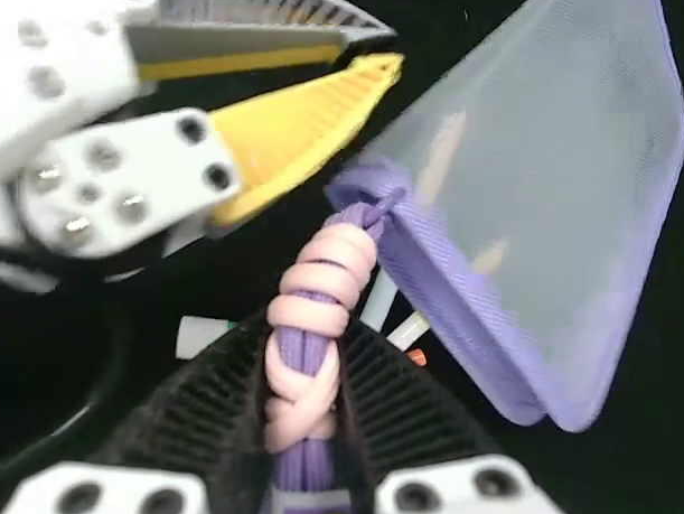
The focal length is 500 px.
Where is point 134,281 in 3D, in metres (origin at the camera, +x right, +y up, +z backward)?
(-0.096, -0.011, -0.236)

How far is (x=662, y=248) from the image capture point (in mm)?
274

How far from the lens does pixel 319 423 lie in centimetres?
10.8

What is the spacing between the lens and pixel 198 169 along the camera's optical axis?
3.79 inches

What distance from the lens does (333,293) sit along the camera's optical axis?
0.361ft

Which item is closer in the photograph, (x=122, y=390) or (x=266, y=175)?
(x=266, y=175)

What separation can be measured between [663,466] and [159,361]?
276 mm

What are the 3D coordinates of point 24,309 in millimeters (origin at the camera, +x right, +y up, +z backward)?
(-143, -24, -230)

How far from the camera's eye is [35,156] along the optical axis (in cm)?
8.6

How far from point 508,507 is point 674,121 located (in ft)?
0.907

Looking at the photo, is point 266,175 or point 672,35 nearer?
point 266,175

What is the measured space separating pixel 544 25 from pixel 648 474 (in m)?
0.247

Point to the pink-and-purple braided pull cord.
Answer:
(312, 325)

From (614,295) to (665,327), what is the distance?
42 millimetres

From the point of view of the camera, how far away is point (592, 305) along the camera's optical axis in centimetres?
26.0

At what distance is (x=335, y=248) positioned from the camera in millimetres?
113

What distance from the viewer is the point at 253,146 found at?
106 millimetres
